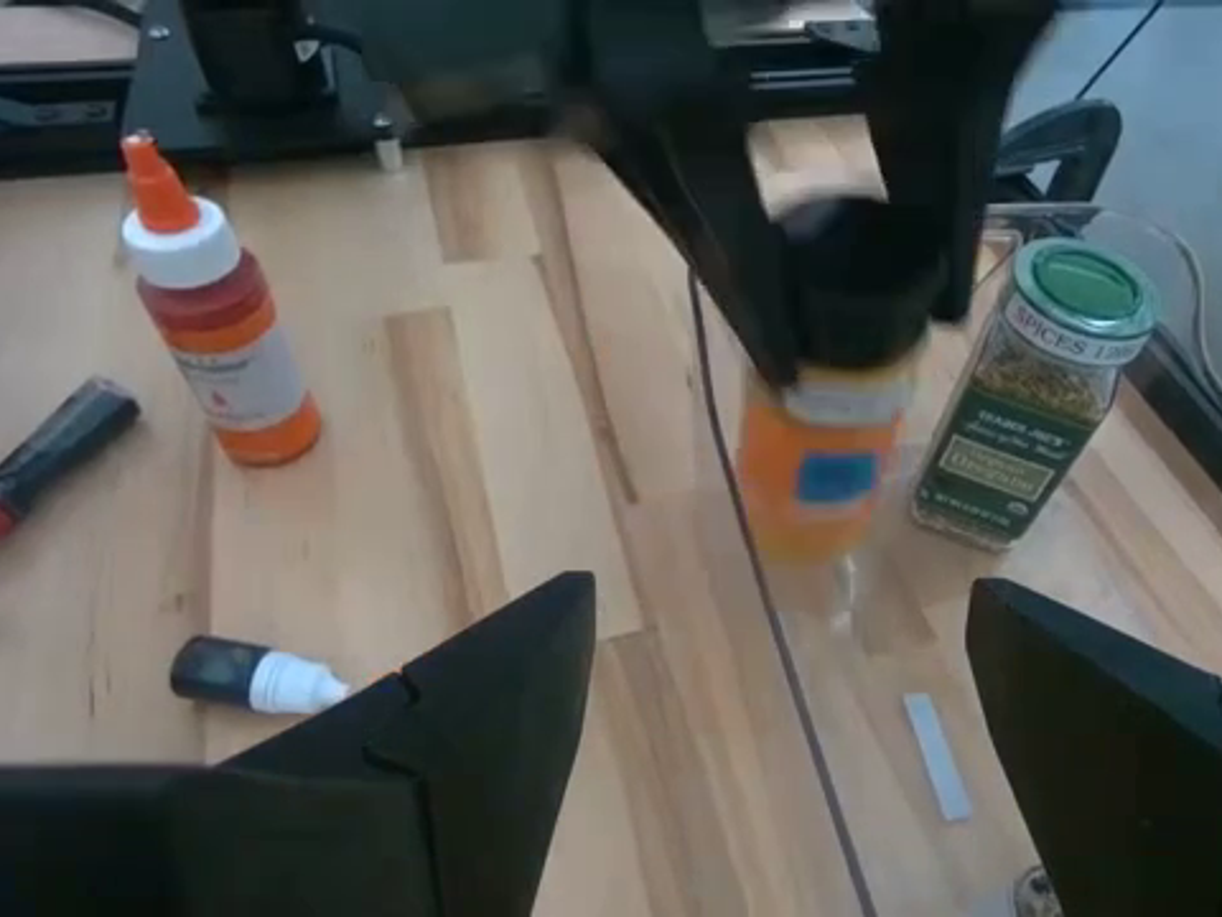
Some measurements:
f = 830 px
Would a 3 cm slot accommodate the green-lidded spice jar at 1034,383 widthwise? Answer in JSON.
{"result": false}
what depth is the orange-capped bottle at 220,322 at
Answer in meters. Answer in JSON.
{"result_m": 0.253}
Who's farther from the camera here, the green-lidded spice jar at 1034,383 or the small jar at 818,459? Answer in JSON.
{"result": "green-lidded spice jar"}
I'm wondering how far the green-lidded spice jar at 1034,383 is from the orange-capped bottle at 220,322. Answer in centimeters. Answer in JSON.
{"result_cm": 25.0}
